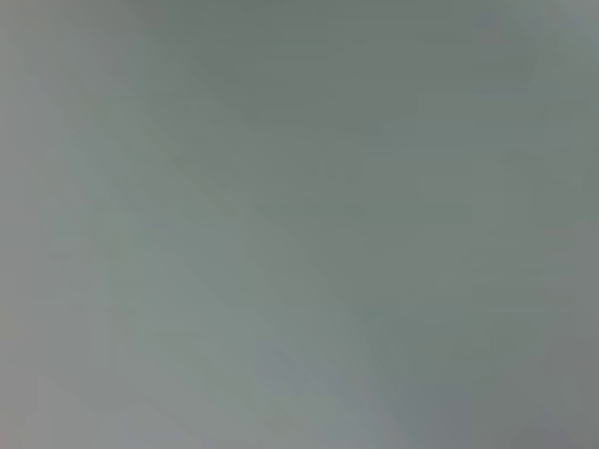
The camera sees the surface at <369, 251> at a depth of 467 mm.
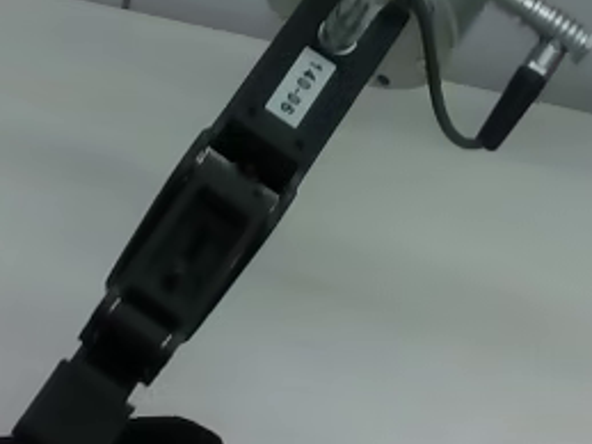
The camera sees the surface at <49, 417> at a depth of 357 mm.
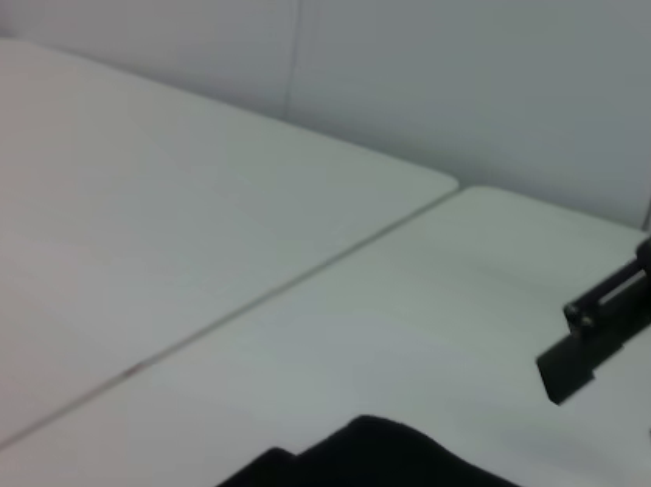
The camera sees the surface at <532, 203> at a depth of 824 mm.
